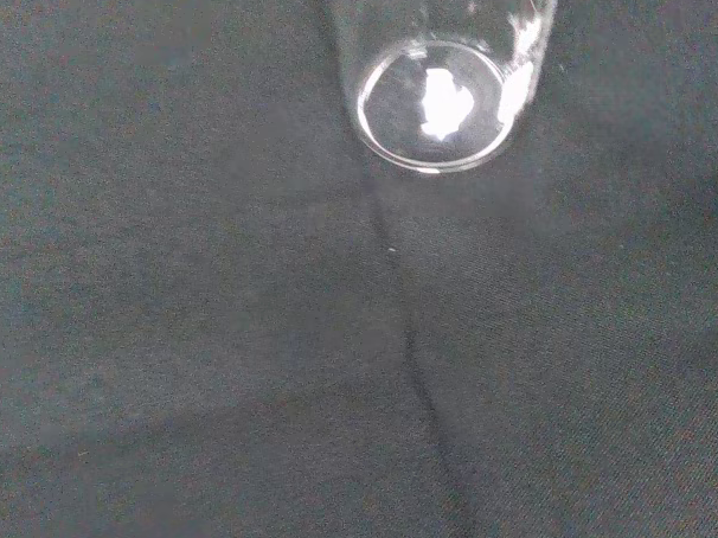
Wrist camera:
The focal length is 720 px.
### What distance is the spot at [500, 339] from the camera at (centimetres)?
about 21.5 cm

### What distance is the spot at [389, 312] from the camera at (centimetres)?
about 22.2 cm

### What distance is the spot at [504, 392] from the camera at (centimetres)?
about 20.7 cm

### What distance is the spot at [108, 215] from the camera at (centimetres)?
about 25.0 cm

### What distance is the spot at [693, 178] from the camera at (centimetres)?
about 23.7 cm

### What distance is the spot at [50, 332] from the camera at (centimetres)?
about 23.0 cm

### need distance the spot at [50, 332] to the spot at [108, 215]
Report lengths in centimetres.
about 4.5 cm

